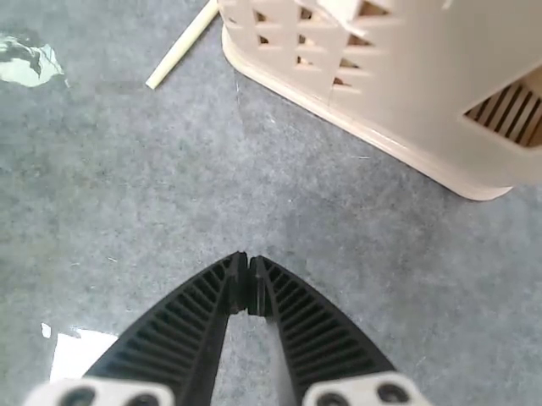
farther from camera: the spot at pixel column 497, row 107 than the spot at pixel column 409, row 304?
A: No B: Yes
A
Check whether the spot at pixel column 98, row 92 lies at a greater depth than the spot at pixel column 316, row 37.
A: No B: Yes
B
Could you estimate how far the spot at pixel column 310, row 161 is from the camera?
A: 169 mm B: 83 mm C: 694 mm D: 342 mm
A
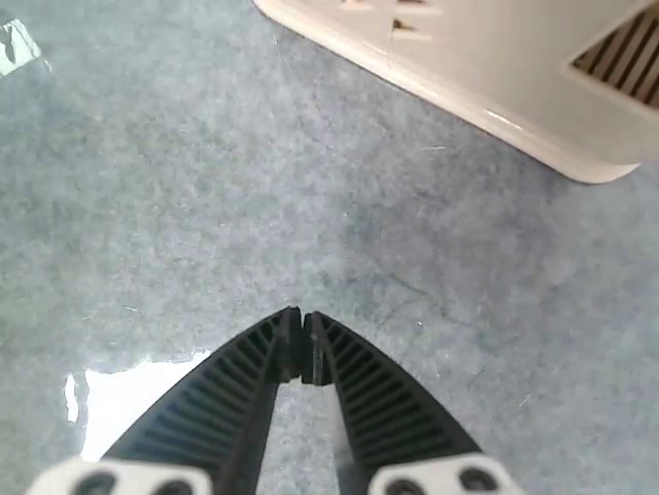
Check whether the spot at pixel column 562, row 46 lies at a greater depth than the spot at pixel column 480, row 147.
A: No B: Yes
A
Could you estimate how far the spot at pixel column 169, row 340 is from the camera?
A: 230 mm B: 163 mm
B
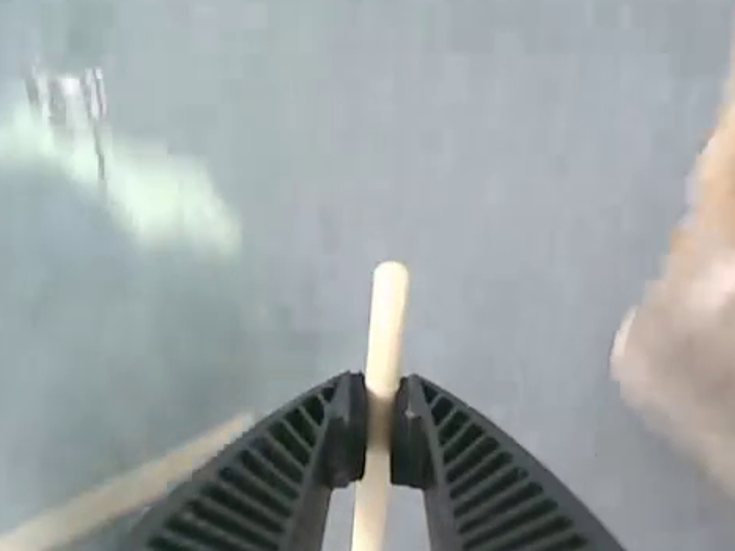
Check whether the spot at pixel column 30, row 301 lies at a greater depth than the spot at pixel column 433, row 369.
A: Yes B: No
A
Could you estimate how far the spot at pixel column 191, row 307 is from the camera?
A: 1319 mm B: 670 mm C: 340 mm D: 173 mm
C
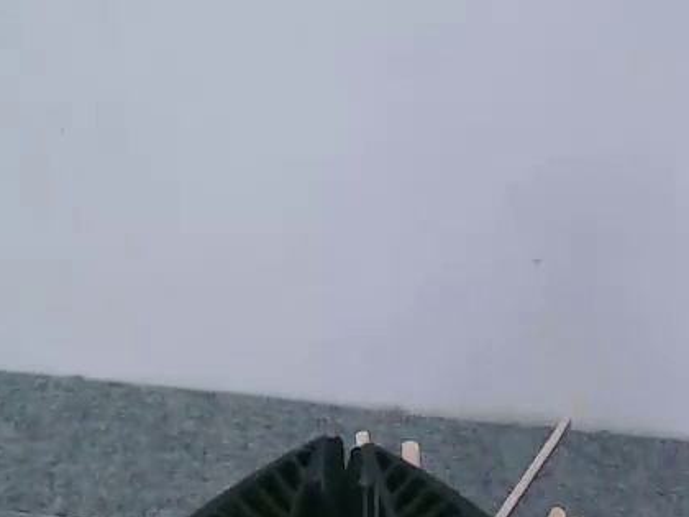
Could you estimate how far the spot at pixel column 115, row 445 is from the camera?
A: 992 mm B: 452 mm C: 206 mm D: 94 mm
B
